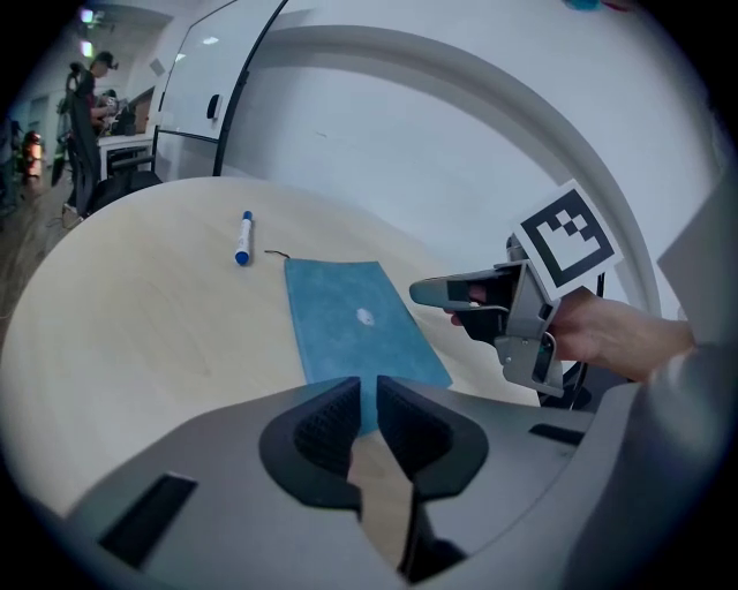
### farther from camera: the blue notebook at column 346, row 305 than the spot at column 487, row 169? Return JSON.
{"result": false}

